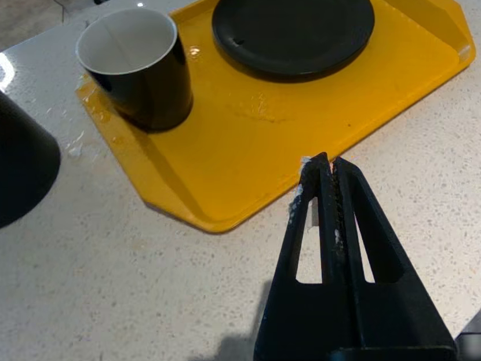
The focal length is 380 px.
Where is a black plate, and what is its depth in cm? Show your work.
Location: (294, 17)
Endpoints: (212, 23), (374, 23)
Span in pixels = 374 - 212 = 162 px
Real span ≈ 19.9 cm
Distance from the camera = focal length * real span / span in pixels = 380 * 19.9 / 162 = 46.7 cm
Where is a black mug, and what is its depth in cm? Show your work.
Location: (129, 44)
Endpoints: (108, 95), (179, 40)
Span in pixels = sqrt((179 - 108)^2 + (95 - 40)^2) = 90 px
Real span ≈ 8.2 cm
Distance from the camera = focal length * real span / span in pixels = 380 * 8.2 / 90 = 34.6 cm
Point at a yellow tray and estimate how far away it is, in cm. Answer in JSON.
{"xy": [209, 169], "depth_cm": 38.3}
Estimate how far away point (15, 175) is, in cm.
34.2
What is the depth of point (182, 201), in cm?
34.4
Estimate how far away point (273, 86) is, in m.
0.436
